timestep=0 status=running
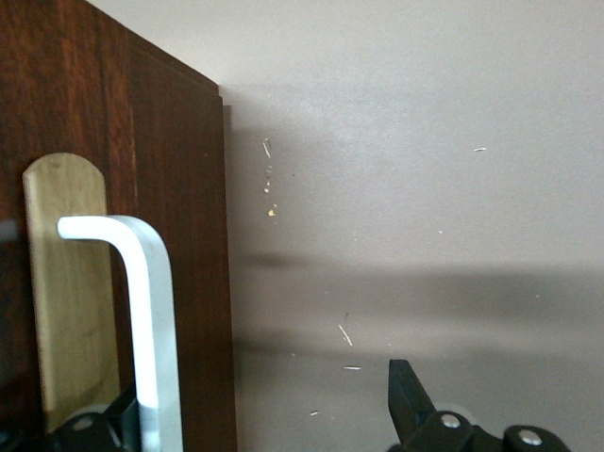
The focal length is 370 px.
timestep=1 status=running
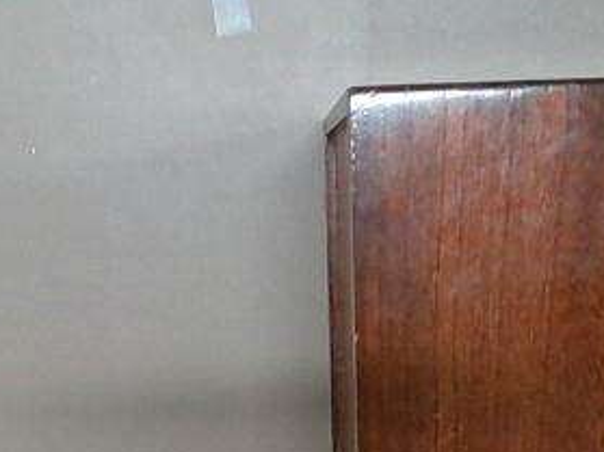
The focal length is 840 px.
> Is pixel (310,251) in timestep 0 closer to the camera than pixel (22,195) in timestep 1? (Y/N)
Y
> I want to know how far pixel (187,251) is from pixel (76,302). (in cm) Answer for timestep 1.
8.7
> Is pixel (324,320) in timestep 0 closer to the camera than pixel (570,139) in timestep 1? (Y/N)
Y
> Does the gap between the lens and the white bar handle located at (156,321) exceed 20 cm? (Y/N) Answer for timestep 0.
N
